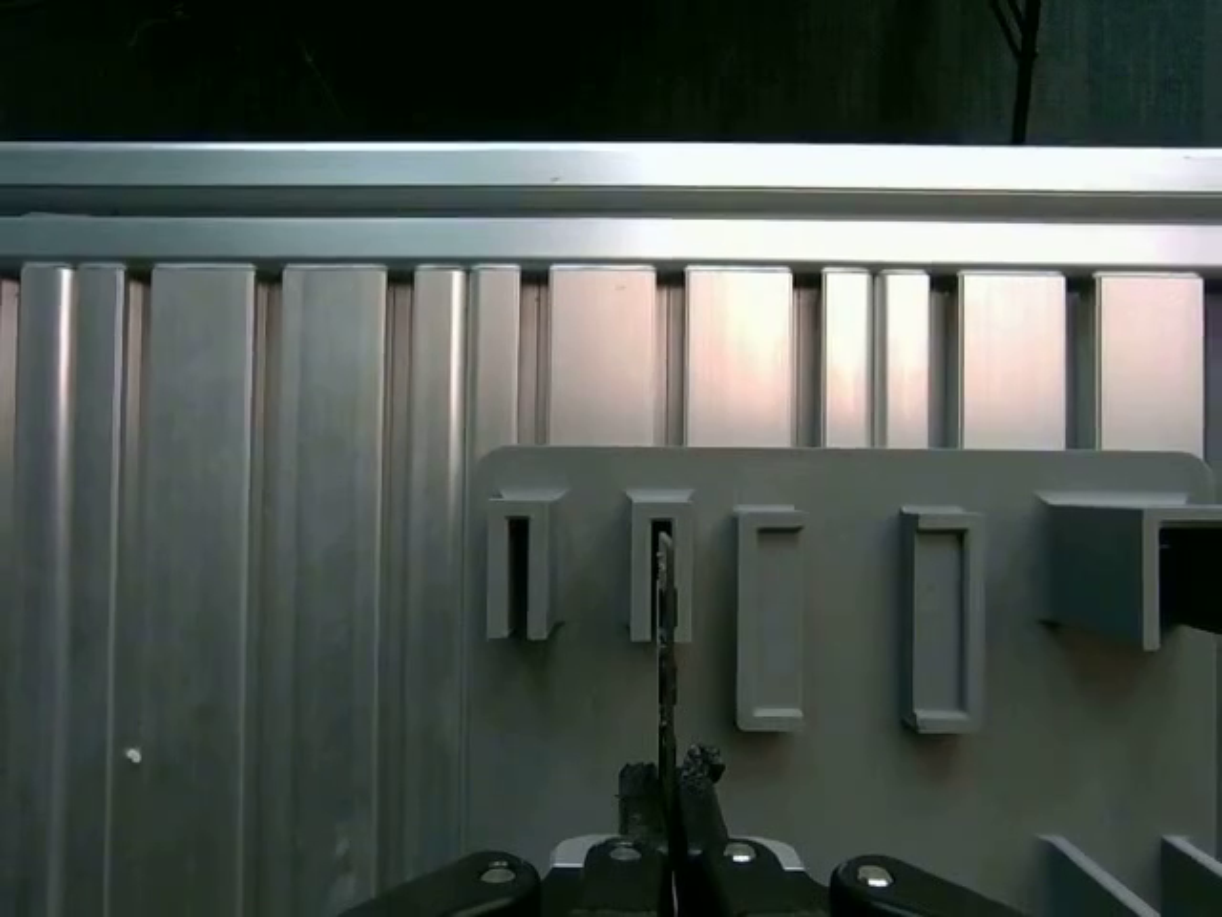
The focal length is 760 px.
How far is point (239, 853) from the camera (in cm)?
21.9
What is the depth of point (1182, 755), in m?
0.209
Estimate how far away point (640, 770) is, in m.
0.164
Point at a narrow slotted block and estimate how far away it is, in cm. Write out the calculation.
Pixel: (770, 539)
Edges: (770, 507), (770, 730)
Apparent size = 730 - 507 = 223 px
Actual size ≈ 5.9 cm
Depth = focal length * actual size / apparent size = 760 * 5.9 / 223 = 20.1 cm
